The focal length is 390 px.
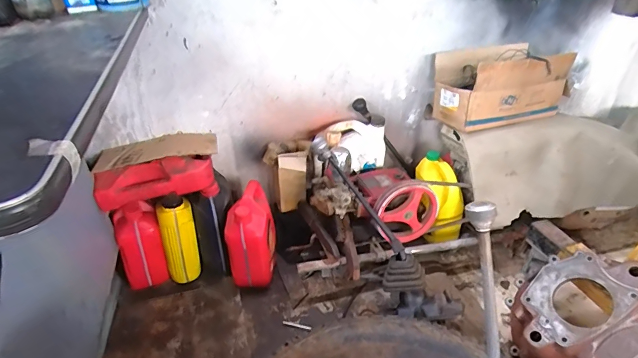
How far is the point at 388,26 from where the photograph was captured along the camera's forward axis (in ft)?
3.616

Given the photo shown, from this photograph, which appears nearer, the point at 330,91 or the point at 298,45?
the point at 298,45

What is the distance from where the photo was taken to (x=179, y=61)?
1.049 meters

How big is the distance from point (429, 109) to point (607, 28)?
638 mm

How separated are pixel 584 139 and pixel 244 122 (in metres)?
0.974

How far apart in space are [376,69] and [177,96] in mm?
580

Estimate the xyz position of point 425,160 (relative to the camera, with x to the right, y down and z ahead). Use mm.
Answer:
(339, -59, 1231)

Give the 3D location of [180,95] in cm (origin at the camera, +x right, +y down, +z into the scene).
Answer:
(-36.9, -22.2, 102.2)

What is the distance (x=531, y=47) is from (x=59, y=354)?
1480mm

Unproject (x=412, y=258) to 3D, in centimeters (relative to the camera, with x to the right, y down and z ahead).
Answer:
(24.1, 20.6, 99.4)

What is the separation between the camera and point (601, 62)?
1343 mm

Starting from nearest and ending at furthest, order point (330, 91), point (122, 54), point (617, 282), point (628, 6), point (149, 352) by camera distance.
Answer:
point (122, 54), point (617, 282), point (149, 352), point (330, 91), point (628, 6)

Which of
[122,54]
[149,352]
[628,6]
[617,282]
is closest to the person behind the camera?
[122,54]

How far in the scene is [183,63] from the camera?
1.051 metres

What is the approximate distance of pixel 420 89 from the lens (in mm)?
1243

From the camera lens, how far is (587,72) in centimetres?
135.3

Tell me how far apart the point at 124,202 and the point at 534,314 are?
1025 mm

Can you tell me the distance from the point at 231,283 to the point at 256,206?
0.268 m

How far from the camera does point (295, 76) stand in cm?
110.9

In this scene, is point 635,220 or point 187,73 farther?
point 635,220

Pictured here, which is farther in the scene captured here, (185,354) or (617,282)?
(185,354)

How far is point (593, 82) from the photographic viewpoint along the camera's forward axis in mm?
1384

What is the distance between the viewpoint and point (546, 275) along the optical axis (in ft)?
2.858
